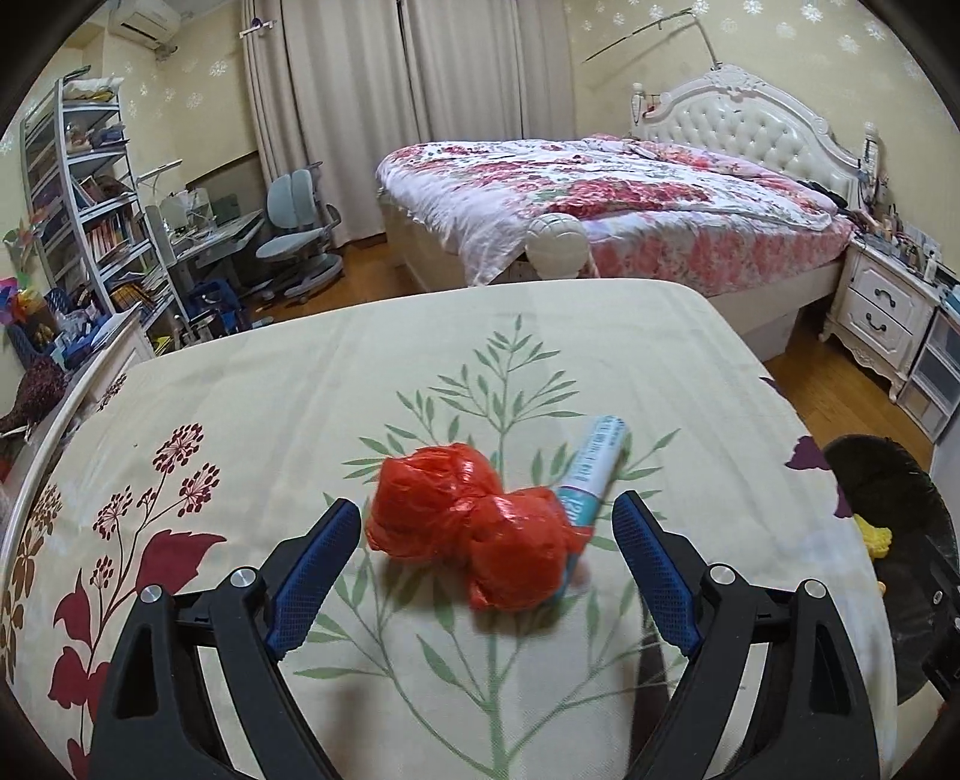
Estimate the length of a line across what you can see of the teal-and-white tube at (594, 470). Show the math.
Real span: about 1.9 cm
Edges: (571, 462), (611, 477)
Apparent span = sqrt((611 - 571)^2 + (477 - 462)^2) = 43 px
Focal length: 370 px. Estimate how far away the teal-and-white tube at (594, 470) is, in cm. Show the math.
Distance = focal length * real span / apparent span = 370 * 1.9 / 43 = 16.3 cm
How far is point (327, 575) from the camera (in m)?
0.090
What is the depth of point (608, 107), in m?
2.223
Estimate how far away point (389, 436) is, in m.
0.198
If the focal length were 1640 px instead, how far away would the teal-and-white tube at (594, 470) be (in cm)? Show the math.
Distance = focal length * real span / apparent span = 1640 * 1.9 / 43 = 72.5 cm
